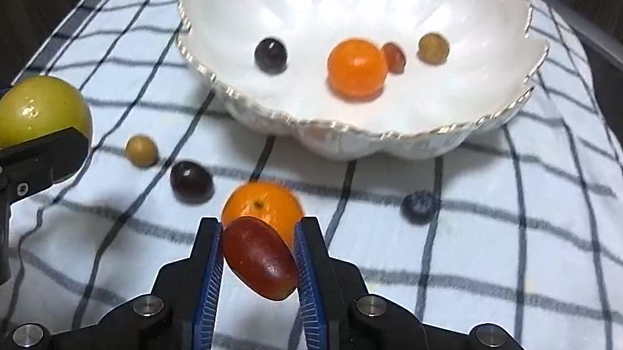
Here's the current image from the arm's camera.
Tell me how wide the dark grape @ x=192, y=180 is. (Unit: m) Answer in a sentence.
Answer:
The estimated width of the dark grape @ x=192, y=180 is 0.027m.
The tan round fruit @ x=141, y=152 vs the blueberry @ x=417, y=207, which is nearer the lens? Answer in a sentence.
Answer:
Of the tan round fruit @ x=141, y=152 and the blueberry @ x=417, y=207, nearest the camera position is the blueberry.
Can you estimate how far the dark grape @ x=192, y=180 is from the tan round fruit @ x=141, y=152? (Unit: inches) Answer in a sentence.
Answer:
As the crow flies, the tan round fruit @ x=141, y=152 to the dark grape @ x=192, y=180 is 1.9in.
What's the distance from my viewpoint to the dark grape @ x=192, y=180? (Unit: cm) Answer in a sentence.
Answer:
The depth of the dark grape @ x=192, y=180 is 24.4cm.
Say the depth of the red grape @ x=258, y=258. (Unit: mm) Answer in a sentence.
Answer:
The camera is separated from the red grape @ x=258, y=258 by 109mm.
